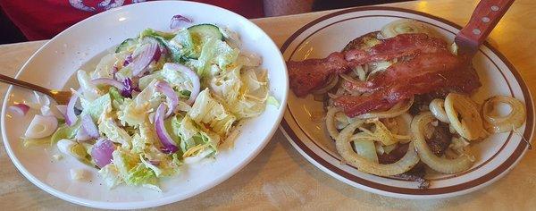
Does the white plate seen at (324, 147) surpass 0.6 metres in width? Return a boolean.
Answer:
false
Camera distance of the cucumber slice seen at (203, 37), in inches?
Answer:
Somewhere near 29.4 inches.
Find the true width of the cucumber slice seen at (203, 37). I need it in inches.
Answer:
That'd be about 1.6 inches.
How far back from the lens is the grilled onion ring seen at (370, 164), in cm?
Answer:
Roughly 67.2 centimetres from the viewpoint.
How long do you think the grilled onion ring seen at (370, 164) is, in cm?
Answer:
I'd put the grilled onion ring seen at (370, 164) at 7.2 centimetres.
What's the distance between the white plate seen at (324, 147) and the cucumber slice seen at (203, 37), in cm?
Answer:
Just about 16.9 centimetres.
